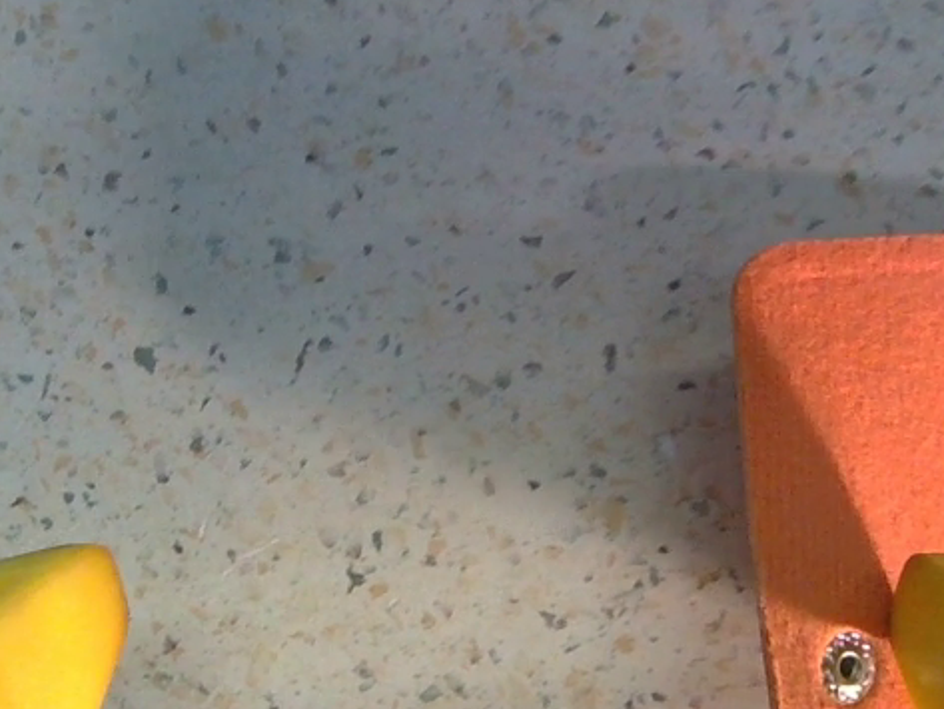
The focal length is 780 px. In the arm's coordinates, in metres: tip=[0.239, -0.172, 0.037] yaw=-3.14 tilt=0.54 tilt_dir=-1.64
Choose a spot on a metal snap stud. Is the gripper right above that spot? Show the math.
Metal snap stud: at (845, 666)
Going straight down, the gripper lands at: (499, 540)
Gap right in the image ≈ 0.043 m
Gap up in the image ≈ -0.011 m
Image right, in the arm's axes = (cos(yaw), sin(yaw)) = (cos(-3.14), sin(-3.14)) = (-1.000, -0.002)
Image up, in the arm's axes = (-sin(yaw), cos(yaw)) = (0.002, -1.000)
Move = gap right · image right + gap up · image up = 0.043 · (-1.000, -0.002) + (-0.011) · (0.002, -1.000) = (-0.043, 0.011) m
Target = tip + move = (0.239, -0.172) + (-0.043, 0.011) = (0.196, -0.161) m
Distance to move = √((-0.043)² + 0.011²) = 0.044 m
Lined up (within 0.02 m)? 0.044 ≥ 0.02, so no
